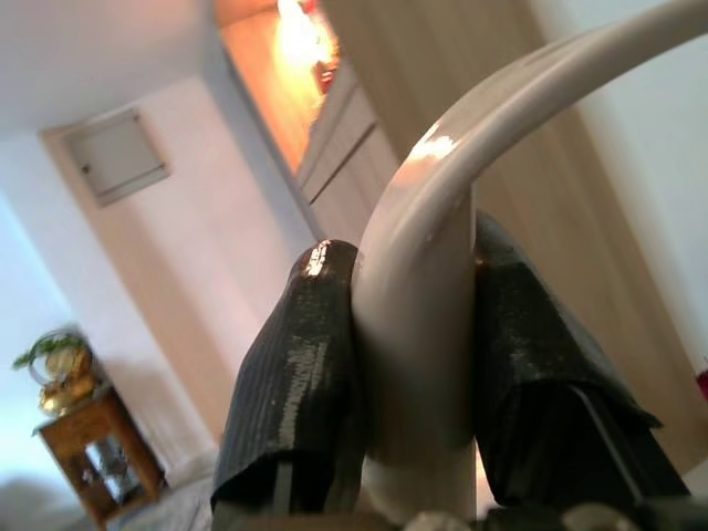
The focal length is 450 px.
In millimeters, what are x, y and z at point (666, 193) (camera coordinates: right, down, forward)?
(616, -126, 884)

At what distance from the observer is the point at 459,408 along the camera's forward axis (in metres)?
0.071

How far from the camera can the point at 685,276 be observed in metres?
0.932

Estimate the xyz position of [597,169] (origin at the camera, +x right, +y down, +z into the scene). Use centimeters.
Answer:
(51.9, -18.6, 95.6)

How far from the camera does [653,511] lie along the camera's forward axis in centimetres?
8.6

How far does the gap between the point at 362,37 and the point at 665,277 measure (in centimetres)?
83.1

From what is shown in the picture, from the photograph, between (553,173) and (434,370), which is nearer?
(434,370)

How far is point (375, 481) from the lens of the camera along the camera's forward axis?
7.5 cm

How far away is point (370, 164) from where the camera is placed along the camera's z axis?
3.589 ft

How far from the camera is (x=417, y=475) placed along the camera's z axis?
0.074 m

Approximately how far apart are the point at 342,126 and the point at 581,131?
1.830 feet

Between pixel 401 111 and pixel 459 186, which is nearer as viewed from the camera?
pixel 459 186

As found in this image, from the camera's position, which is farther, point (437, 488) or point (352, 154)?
point (352, 154)

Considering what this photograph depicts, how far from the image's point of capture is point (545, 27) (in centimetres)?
96.2

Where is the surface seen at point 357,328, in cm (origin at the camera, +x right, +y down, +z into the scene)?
(0.1, 1.1, 6.9)

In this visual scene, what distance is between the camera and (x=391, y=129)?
3.023ft

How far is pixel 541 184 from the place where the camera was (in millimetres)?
930

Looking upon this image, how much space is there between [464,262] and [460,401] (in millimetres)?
23

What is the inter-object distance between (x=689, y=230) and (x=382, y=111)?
2.135ft

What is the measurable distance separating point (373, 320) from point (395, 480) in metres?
0.029

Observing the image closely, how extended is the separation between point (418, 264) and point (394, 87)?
36.73 inches
